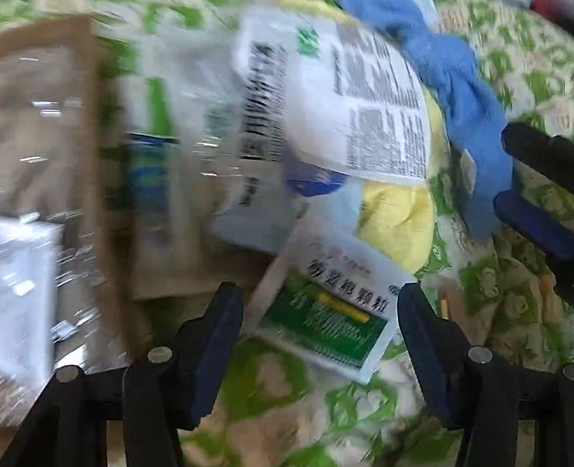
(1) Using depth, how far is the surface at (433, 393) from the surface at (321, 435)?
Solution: In the real scene, the surface at (433, 393) and the surface at (321, 435) are separated by 10.0 cm, point to point.
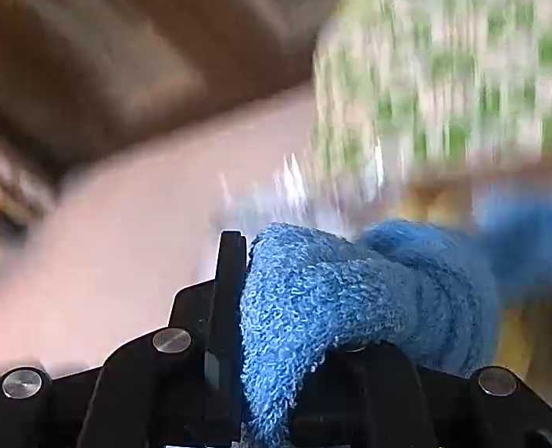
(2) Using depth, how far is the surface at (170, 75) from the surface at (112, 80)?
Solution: In the real scene, the surface at (170, 75) and the surface at (112, 80) are separated by 28.0 cm, point to point.
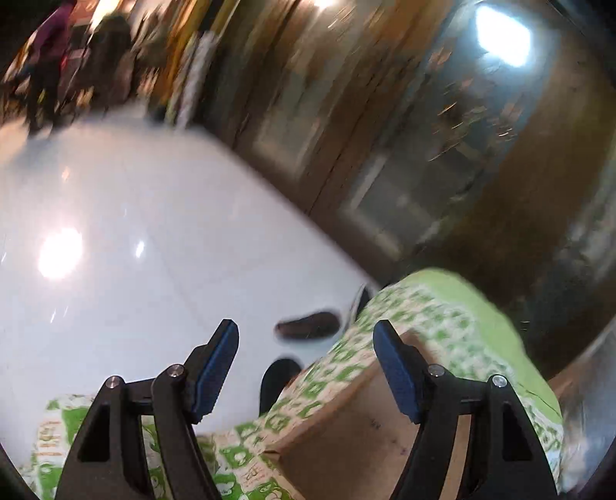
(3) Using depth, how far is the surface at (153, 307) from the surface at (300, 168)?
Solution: In the real scene, the surface at (153, 307) and the surface at (300, 168) are separated by 113.2 cm, point to point.
